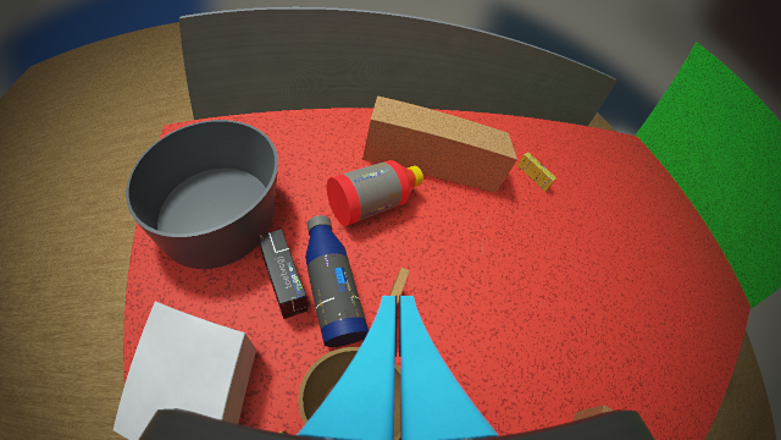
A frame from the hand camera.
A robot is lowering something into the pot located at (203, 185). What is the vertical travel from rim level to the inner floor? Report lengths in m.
0.080
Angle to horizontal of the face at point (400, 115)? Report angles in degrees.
0
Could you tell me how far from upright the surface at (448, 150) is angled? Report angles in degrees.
0
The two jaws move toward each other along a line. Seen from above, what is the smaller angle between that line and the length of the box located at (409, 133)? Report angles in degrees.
5
